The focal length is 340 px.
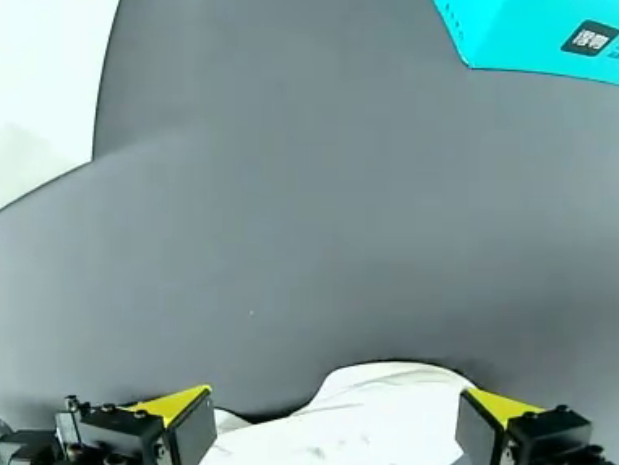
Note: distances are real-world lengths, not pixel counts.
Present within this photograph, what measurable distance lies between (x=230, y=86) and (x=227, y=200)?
11.7 cm

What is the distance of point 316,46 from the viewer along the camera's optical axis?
307 millimetres

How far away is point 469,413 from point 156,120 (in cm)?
35.0

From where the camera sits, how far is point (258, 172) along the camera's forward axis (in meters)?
0.290

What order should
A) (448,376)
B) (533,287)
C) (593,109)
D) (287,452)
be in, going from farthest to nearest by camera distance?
(593,109) → (533,287) → (448,376) → (287,452)

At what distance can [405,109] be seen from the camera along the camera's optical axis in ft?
0.942

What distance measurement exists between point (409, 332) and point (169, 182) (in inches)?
9.84

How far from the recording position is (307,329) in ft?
0.868

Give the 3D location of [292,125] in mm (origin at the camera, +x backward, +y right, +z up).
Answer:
(-294, -16, 96)

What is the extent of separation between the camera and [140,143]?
309 millimetres

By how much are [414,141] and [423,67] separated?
8.7 centimetres

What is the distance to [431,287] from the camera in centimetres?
26.0

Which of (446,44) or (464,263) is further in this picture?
(446,44)

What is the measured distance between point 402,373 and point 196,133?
0.274m

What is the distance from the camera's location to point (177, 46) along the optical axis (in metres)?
0.326

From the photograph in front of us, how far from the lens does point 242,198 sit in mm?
287

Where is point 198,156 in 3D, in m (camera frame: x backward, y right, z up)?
(-0.298, -0.103, 0.071)

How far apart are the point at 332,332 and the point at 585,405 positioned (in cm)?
27.4

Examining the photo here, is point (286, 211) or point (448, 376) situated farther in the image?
point (286, 211)

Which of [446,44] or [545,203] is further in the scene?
[446,44]

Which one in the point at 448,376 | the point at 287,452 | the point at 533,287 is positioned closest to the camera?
the point at 287,452

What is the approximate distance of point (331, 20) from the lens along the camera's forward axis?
0.312 m

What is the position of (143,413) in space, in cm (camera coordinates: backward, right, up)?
(-7.2, -4.5, -4.6)
